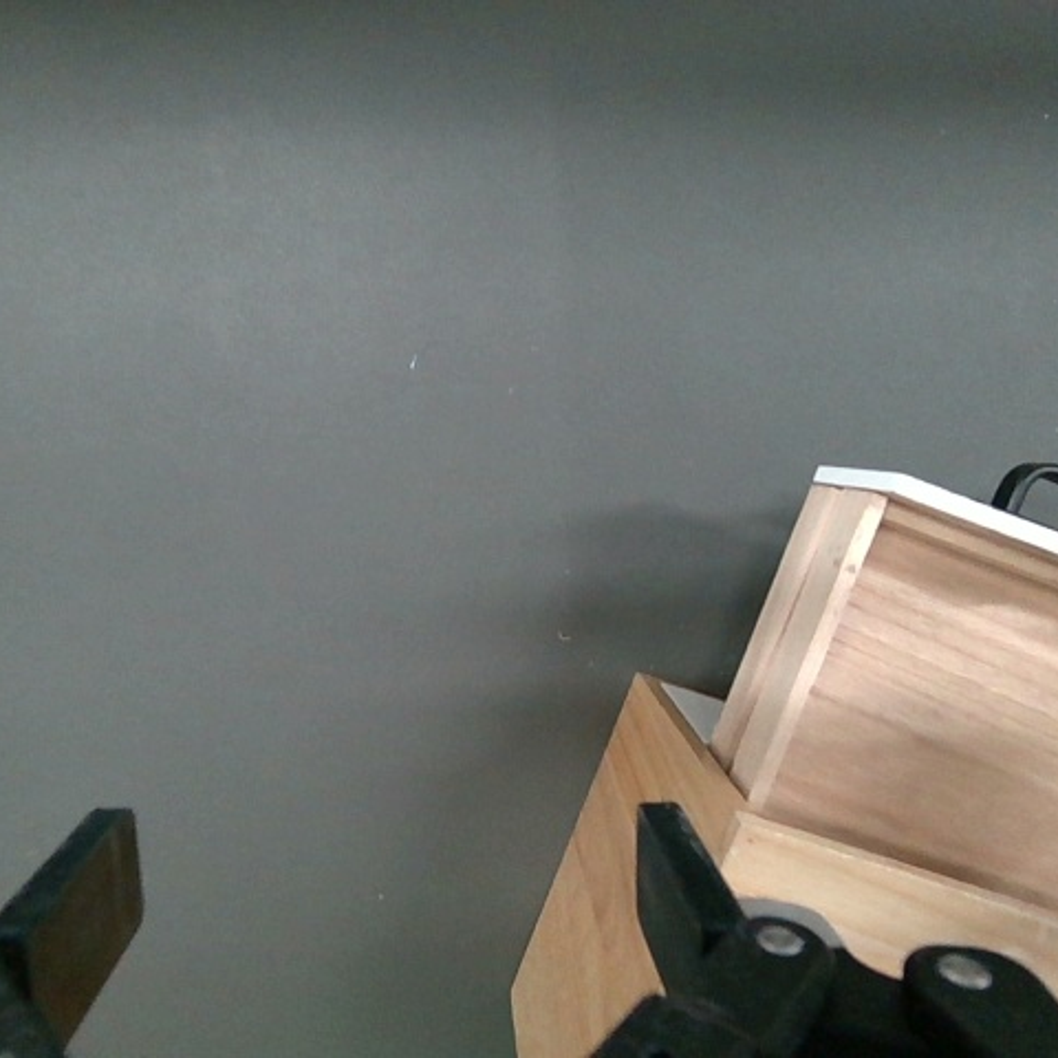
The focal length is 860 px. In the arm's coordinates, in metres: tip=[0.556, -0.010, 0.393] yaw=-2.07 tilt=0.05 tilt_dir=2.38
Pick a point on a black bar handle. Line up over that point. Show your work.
Black bar handle: at (1008, 497)
Going straight down, the gripper lands at: (438, 550)
Error right in the picture ≈ 0.279 m
Error up in the picture ≈ 0.044 m
Picture right, in the arm's axes = (cos(yaw), sin(yaw)) = (cos(-2.07), sin(-2.07)) = (-0.479, -0.878)
Picture up, in the arm's axes = (-sin(yaw), cos(yaw)) = (0.878, -0.479)
Move = error right · picture right + error up · picture up = 0.279 · (-0.479, -0.878) + 0.044 · (0.878, -0.479) = (-0.095, -0.266) m
New position = tip + move = (0.556, -0.010) + (-0.095, -0.266) = (0.461, -0.276) m
Distance to move = √((-0.095)² + (-0.266)²) = 0.282 m
Lined up before the move (within 0.02 m)? 0.282 ≥ 0.02, so no
